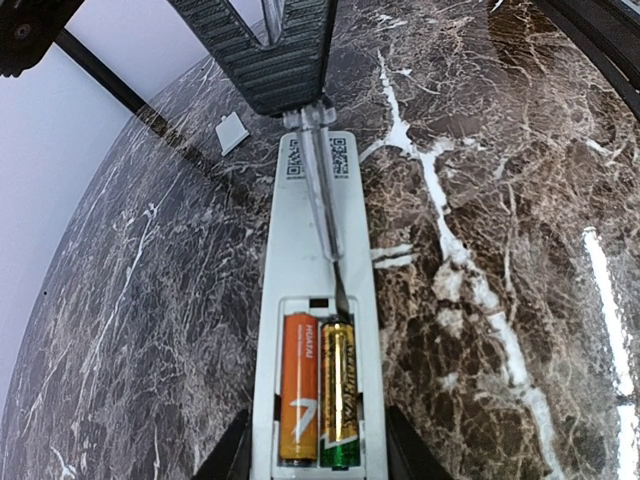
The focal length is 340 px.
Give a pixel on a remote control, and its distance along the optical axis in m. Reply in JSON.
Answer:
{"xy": [291, 260], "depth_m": 0.118}

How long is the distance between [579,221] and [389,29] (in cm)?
21.0

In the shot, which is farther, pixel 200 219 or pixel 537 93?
pixel 200 219

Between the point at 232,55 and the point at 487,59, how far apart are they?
0.157m

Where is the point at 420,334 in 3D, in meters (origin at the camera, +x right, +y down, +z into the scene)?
(0.036, 0.031, 0.107)

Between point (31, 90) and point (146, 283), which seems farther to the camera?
point (31, 90)

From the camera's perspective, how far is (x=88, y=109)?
61.0 cm

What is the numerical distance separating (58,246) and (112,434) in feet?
1.537

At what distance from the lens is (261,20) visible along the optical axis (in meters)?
0.469

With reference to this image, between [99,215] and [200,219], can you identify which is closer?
[200,219]

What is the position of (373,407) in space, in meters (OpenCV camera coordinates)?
(0.016, 0.044, 0.083)

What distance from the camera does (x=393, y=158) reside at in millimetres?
155

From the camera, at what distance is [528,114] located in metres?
0.124

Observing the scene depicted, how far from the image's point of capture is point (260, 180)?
0.681 ft

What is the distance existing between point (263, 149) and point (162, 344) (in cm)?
14.1

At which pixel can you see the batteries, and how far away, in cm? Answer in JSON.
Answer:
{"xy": [299, 391], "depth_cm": 8.7}

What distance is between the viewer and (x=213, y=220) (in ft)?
0.705

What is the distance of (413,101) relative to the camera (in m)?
0.168

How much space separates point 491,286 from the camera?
0.102 metres
